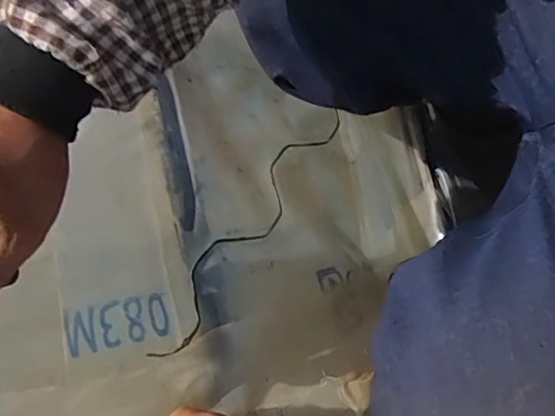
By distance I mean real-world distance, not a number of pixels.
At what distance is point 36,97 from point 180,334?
0.645 feet

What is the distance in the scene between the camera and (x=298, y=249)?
454mm

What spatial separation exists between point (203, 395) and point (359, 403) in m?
0.116

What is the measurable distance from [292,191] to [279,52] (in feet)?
0.391

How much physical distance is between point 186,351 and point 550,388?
0.729 ft

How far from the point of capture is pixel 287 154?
1.572ft

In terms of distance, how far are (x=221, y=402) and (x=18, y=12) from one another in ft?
0.888

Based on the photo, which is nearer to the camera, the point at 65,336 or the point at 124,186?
the point at 65,336

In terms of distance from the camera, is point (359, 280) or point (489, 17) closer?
point (489, 17)

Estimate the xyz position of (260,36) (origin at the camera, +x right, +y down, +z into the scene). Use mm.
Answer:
(-13, -133, 414)

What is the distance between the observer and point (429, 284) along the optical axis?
0.369m

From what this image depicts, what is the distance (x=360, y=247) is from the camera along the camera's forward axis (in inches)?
19.72

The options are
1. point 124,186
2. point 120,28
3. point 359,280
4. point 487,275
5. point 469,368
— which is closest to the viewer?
point 120,28

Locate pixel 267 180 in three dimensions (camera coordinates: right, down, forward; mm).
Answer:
(-9, -24, 461)

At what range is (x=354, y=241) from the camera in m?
0.500

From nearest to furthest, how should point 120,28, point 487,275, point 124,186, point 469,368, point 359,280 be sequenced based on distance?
point 120,28
point 469,368
point 487,275
point 124,186
point 359,280

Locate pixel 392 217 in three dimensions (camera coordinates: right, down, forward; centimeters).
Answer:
(11.5, 0.9, 53.6)

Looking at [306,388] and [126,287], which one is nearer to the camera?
[126,287]

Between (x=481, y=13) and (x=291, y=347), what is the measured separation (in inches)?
11.83

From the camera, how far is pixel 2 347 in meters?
0.315

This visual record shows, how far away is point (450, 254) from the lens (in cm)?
38.3

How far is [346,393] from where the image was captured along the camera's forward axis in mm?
396

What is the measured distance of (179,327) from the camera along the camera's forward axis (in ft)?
1.223
